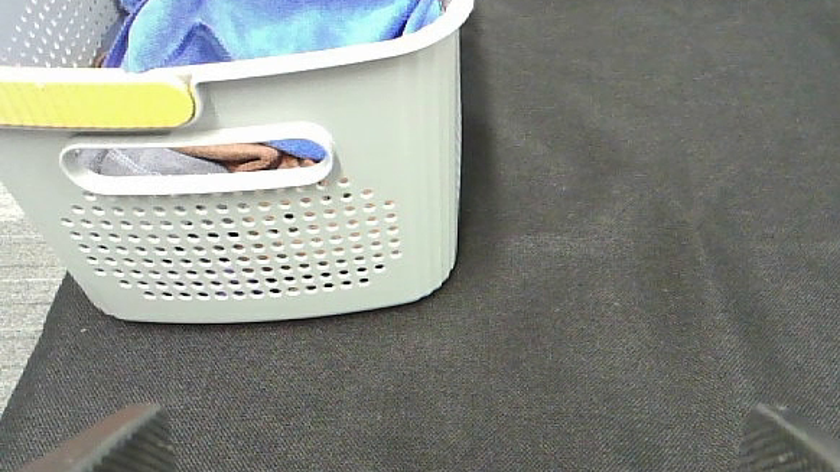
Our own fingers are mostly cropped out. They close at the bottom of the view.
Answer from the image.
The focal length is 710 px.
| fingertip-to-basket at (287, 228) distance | 268 millimeters |
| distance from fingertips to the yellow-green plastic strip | 245 millimeters |
